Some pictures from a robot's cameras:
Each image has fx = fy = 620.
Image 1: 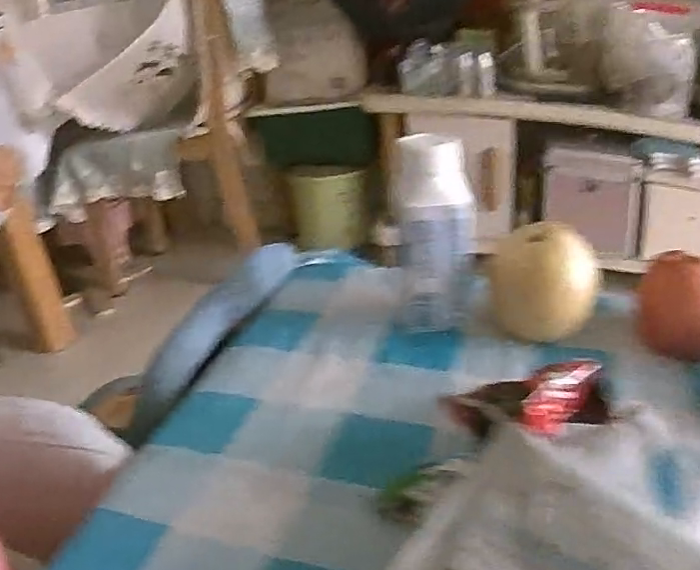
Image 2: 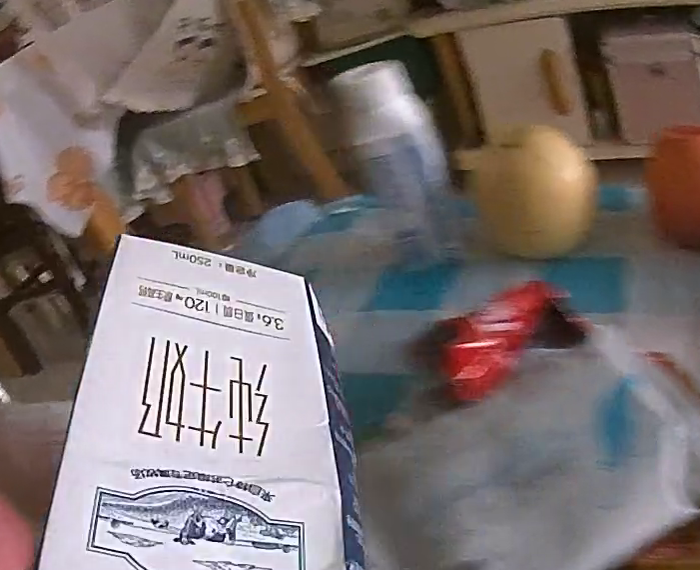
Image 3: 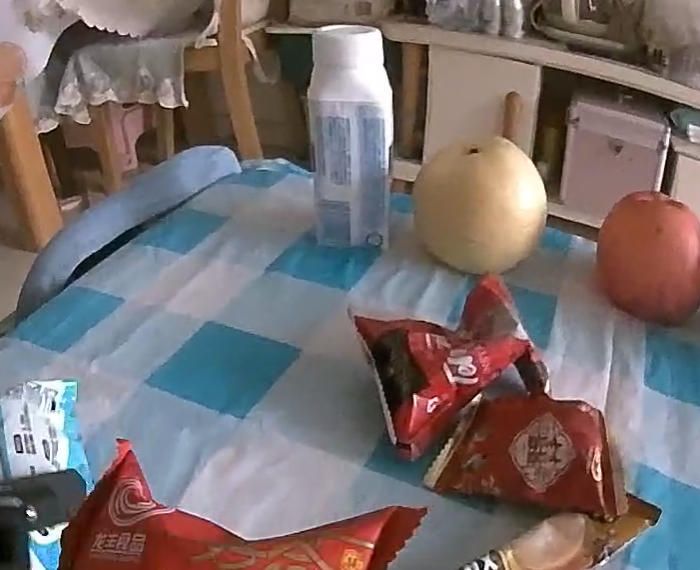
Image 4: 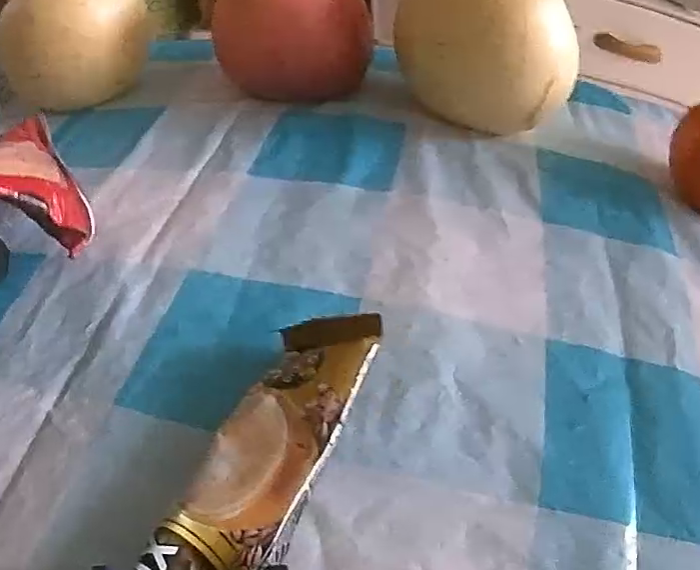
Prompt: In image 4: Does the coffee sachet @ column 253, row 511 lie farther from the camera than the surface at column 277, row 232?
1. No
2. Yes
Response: 1. No

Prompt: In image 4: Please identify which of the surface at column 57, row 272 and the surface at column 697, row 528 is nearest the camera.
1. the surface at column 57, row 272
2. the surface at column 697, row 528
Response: 2. the surface at column 697, row 528

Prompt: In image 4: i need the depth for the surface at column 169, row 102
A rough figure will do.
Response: 1 foot.

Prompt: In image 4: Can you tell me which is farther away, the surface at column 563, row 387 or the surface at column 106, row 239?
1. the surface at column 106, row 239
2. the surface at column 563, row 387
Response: 1. the surface at column 106, row 239

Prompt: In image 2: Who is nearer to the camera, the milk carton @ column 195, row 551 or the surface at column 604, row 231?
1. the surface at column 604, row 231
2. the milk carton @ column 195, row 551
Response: 2. the milk carton @ column 195, row 551

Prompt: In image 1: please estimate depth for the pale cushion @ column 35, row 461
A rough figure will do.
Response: 1 foot.

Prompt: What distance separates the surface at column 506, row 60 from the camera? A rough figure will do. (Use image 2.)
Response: 4 feet.

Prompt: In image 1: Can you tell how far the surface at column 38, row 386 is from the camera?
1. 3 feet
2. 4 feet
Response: 2. 4 feet

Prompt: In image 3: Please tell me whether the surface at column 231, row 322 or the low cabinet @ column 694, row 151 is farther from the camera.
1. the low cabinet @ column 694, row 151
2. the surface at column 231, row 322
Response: 1. the low cabinet @ column 694, row 151

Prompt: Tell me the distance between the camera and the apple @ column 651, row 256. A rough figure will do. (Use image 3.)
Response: 1 foot.

